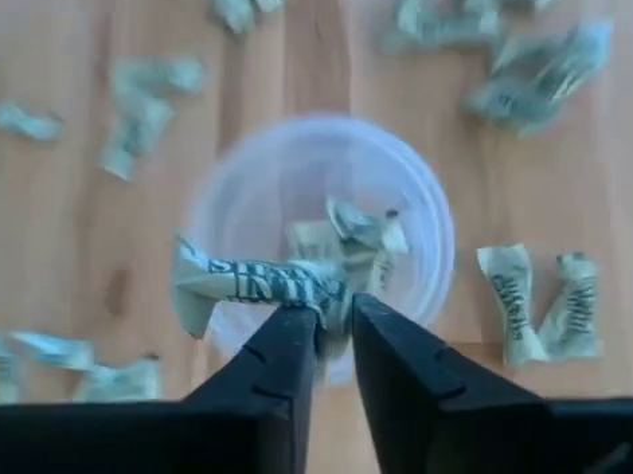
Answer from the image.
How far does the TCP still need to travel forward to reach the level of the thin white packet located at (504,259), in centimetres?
11.0
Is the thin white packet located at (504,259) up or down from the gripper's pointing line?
down
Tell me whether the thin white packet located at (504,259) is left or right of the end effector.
right
